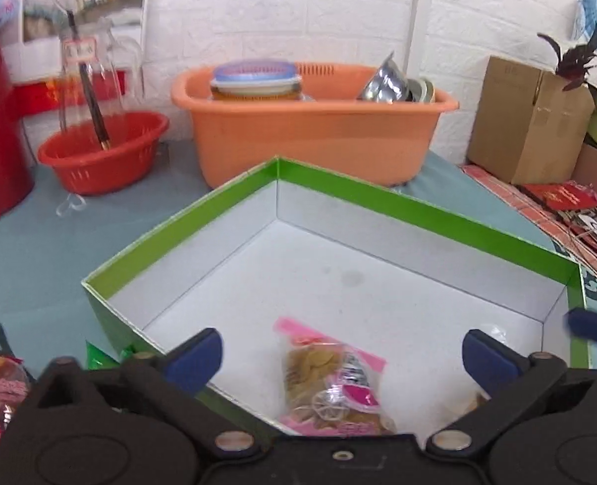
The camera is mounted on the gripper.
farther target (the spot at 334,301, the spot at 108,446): the spot at 334,301
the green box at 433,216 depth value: 28 cm
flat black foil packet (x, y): no flat black foil packet in this image
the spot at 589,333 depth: 15 cm
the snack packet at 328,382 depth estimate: 17 cm
